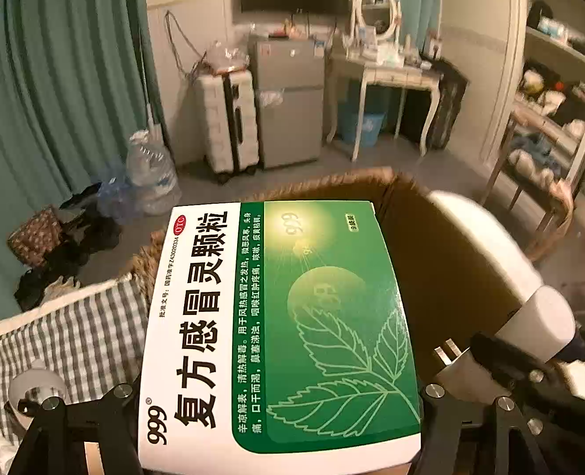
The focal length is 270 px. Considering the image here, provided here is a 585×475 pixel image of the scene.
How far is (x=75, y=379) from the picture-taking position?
0.687 ft

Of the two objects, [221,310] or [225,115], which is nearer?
[221,310]

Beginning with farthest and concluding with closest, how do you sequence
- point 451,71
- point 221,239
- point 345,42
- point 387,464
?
point 451,71, point 345,42, point 221,239, point 387,464

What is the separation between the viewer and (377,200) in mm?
241

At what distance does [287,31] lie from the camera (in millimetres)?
1233

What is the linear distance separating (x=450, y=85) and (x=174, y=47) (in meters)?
1.86

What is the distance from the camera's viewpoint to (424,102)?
1.72m

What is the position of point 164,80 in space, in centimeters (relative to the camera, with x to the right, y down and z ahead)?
(-76.4, -99.6, 134.2)

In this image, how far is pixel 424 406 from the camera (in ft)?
0.20

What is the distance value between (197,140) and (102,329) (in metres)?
1.66

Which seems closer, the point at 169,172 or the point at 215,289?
the point at 215,289

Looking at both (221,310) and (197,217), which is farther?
(197,217)

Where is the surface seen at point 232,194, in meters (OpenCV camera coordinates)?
(-0.321, -0.237, 1.428)

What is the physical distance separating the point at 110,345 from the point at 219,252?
0.892 feet

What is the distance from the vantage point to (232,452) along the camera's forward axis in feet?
0.16

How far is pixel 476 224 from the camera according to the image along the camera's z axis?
37.0cm

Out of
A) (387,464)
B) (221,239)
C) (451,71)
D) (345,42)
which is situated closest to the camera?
(387,464)

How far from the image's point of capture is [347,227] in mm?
101

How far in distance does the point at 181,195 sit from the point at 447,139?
6.670 feet

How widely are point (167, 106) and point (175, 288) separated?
1.79 meters

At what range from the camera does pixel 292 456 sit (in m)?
0.05

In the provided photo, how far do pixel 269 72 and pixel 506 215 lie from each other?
1654mm

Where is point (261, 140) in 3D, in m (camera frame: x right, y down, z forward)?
(-0.170, -0.553, 1.454)
